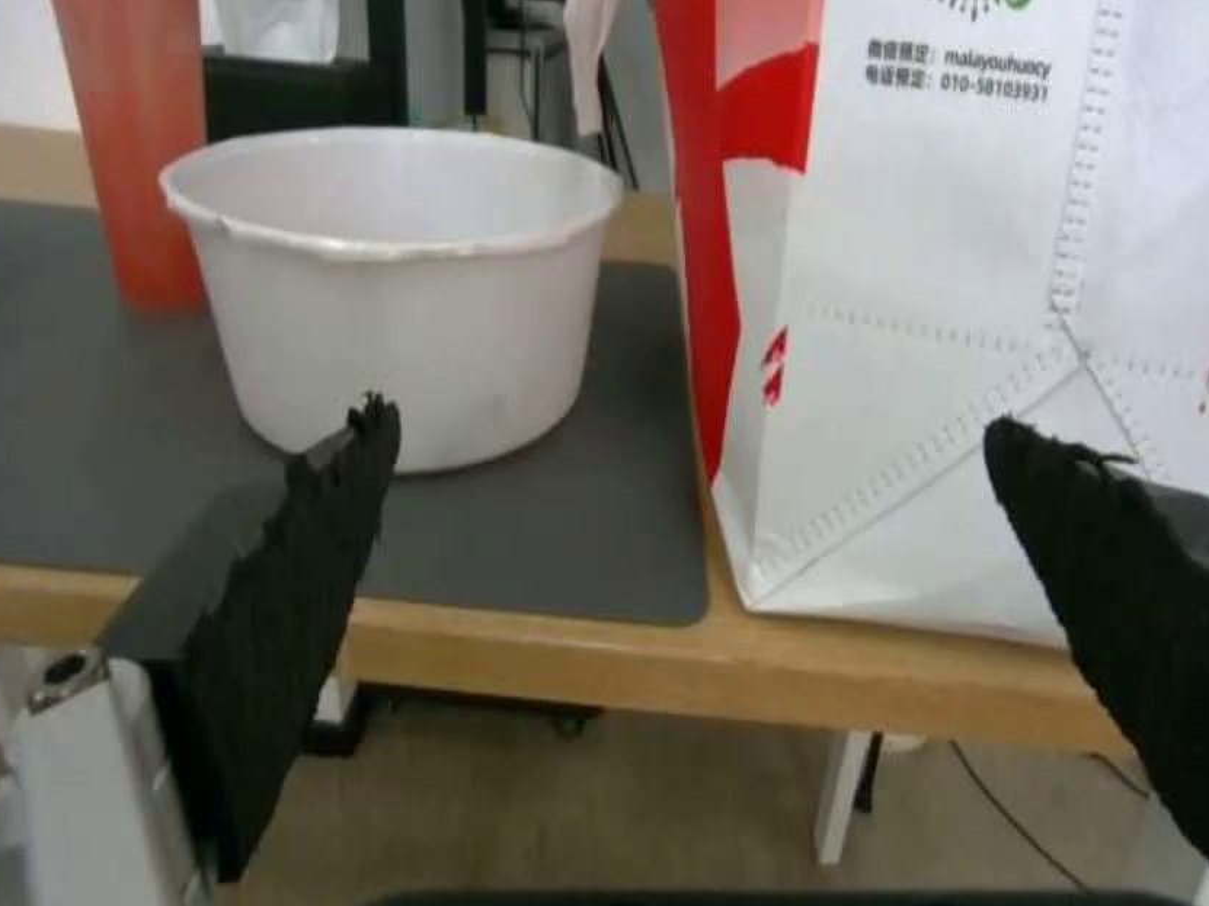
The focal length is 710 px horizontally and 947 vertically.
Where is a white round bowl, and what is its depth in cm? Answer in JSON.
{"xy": [399, 285], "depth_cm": 29.1}
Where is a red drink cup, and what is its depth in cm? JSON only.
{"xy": [125, 108], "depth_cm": 42.0}
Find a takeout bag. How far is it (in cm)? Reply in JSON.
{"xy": [982, 253], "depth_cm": 24.0}
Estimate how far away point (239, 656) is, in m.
0.078
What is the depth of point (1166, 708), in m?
0.085
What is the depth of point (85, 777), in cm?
6.1
